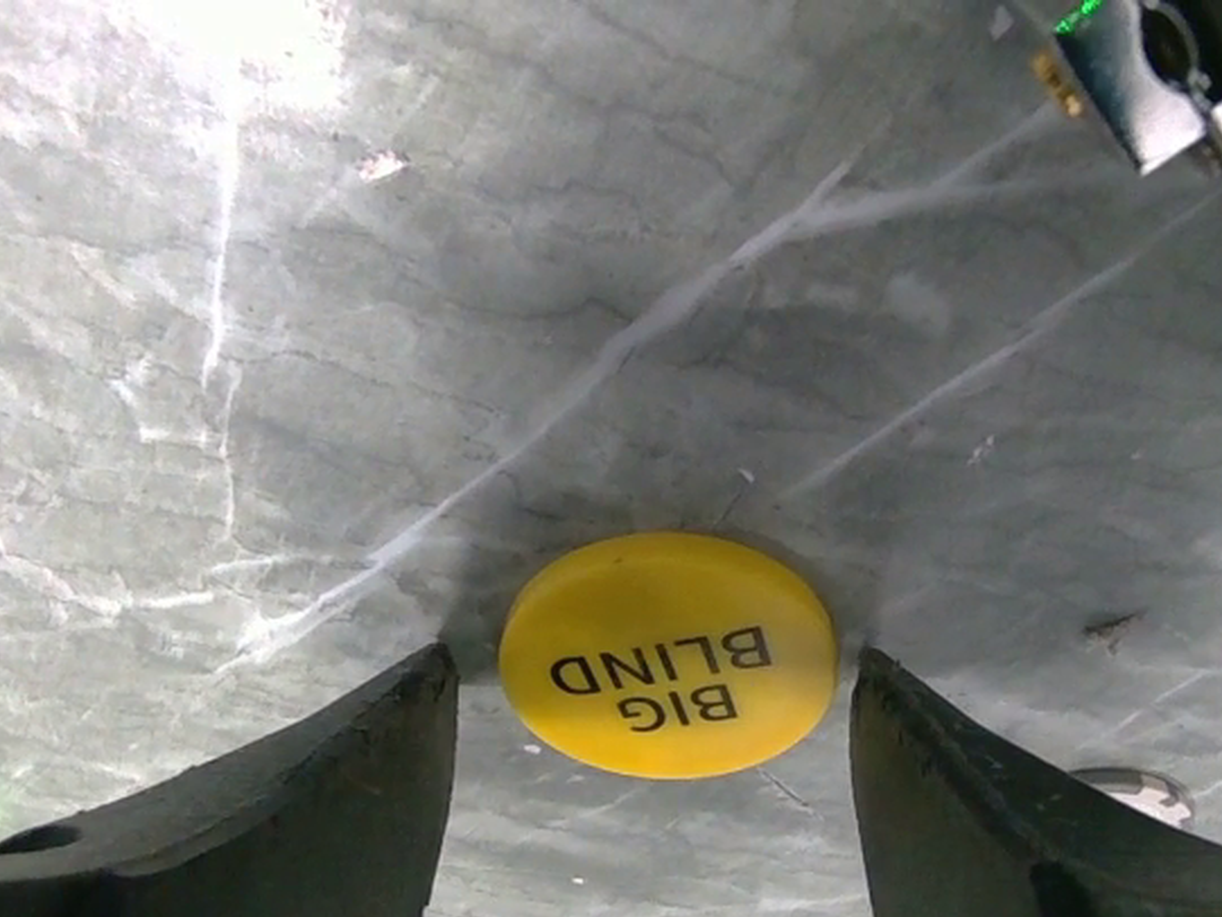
Query: the depth at the yellow BIG BLIND disc?
Result: about 0.142 metres
Query: Tell me if the yellow BIG BLIND disc would slide into a 0.034 metres opening without touching the sides. Yes or no?
Result: no
